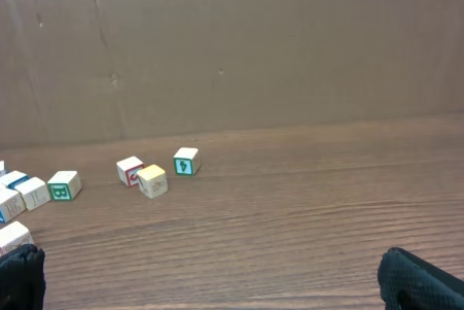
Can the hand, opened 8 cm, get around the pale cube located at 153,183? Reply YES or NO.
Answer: YES
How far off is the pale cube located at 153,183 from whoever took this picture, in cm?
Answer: Approx. 45.0 cm
